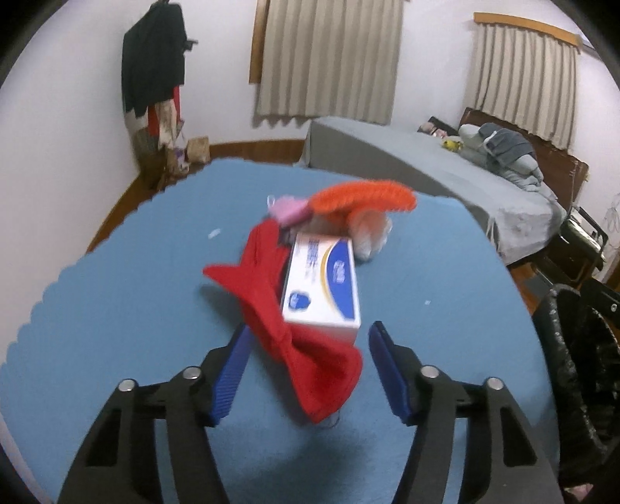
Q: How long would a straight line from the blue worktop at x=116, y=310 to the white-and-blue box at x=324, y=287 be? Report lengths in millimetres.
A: 192mm
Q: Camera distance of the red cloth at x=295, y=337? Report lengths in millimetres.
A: 146mm
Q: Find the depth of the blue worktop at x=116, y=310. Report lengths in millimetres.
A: 164mm
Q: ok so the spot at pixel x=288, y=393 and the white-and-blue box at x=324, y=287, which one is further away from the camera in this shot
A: The white-and-blue box at x=324, y=287
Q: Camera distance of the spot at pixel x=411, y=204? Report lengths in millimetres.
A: 192mm
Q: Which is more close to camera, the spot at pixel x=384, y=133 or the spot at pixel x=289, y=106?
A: The spot at pixel x=384, y=133
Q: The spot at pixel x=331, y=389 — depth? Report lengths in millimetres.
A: 127mm
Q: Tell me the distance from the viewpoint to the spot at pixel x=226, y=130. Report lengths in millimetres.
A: 1929mm
